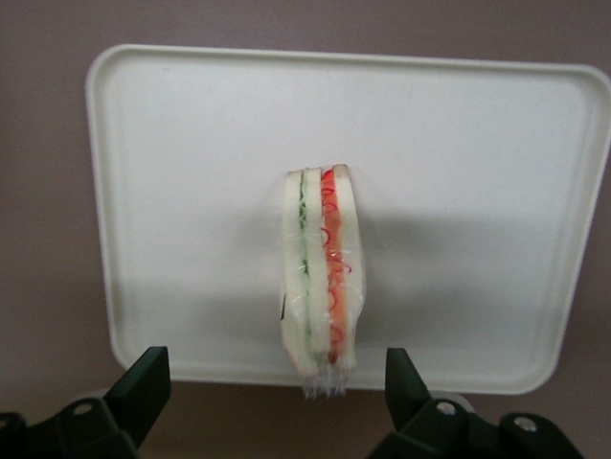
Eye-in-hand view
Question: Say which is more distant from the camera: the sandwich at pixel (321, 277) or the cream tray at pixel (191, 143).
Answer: That would be the cream tray.

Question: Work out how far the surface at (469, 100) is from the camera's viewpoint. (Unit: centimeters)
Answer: 27.4 cm or so.

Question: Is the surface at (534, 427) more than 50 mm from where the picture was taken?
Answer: yes

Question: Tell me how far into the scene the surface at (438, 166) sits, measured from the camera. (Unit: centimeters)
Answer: The camera is 28.6 cm from the surface at (438, 166).

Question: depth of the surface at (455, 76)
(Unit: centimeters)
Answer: Close to 27.0 cm.

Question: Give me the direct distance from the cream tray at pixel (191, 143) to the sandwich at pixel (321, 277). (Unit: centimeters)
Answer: Roughly 14.5 cm.

